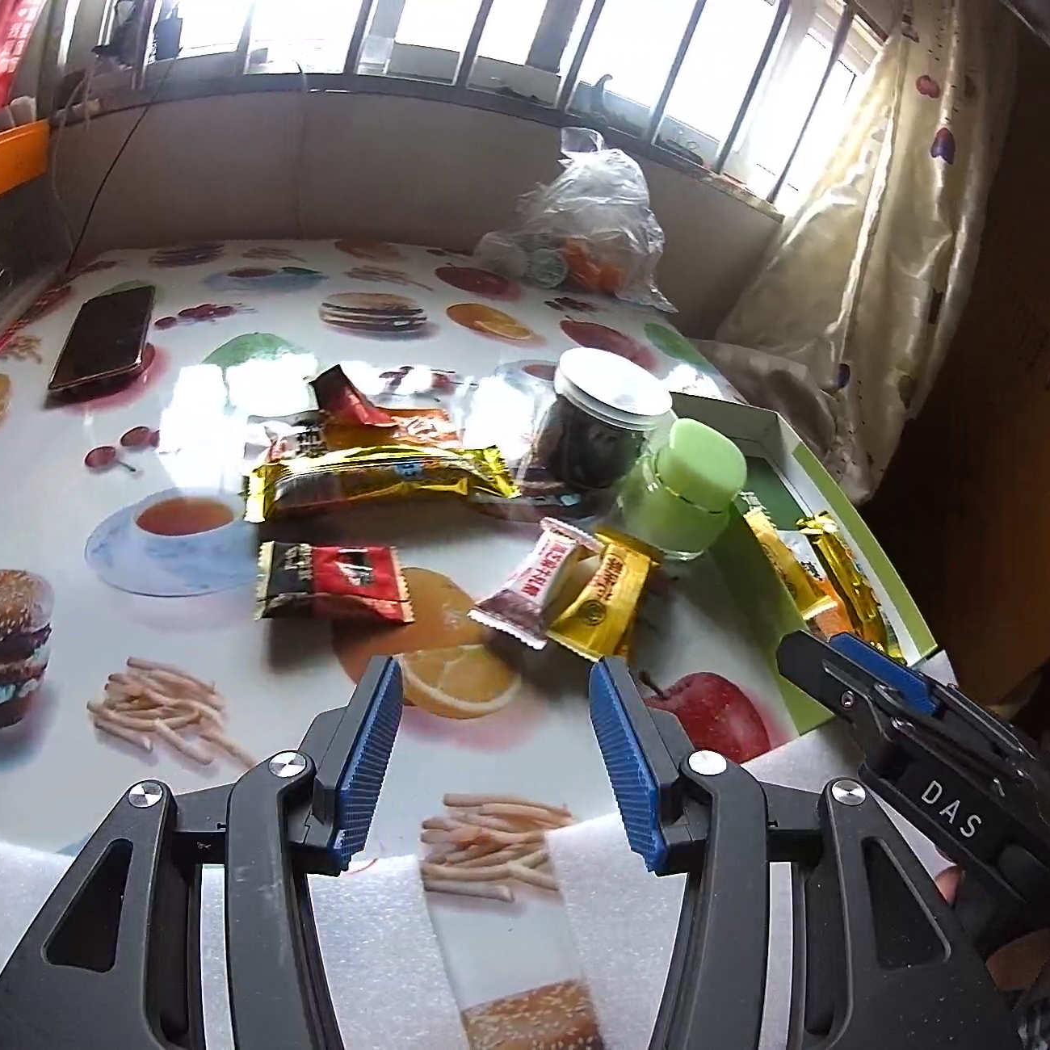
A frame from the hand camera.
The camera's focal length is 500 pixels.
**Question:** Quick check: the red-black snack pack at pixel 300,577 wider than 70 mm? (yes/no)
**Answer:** no

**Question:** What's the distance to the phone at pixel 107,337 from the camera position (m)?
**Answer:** The camera is 0.271 m from the phone at pixel 107,337.

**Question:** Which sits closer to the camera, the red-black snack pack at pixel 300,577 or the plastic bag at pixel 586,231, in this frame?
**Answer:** That would be the red-black snack pack.

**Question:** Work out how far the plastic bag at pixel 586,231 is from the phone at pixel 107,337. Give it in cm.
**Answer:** About 49.1 cm, straight-line.

